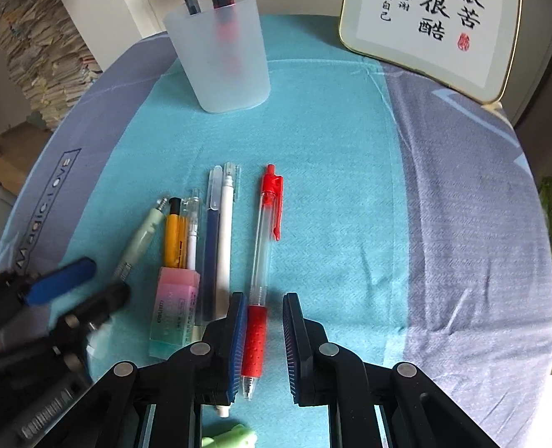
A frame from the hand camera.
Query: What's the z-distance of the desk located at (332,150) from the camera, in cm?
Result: 17.3cm
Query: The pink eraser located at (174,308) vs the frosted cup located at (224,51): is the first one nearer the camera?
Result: yes
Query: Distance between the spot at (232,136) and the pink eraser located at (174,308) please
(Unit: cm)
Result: 13.4cm
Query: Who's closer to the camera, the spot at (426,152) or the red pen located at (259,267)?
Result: the red pen located at (259,267)
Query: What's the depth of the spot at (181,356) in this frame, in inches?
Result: 2.8in
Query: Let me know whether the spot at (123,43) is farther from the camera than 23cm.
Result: yes
